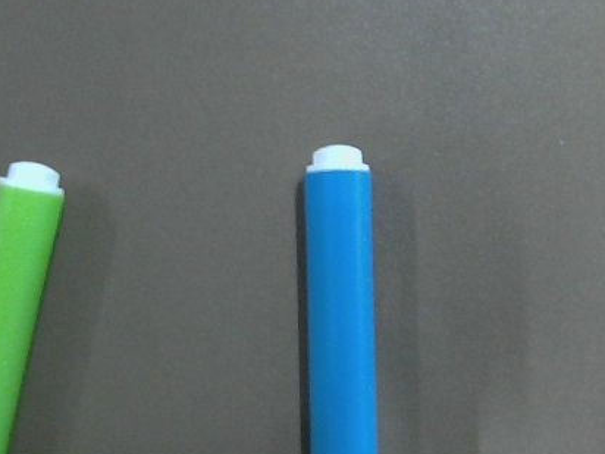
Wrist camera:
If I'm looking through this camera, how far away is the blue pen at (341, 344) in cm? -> Close to 15.9 centimeters.
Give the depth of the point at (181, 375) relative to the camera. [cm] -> Roughly 17.0 centimeters.
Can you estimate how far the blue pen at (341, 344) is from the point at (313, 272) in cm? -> Approximately 1.8 centimeters.
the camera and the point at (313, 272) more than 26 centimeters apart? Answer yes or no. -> no
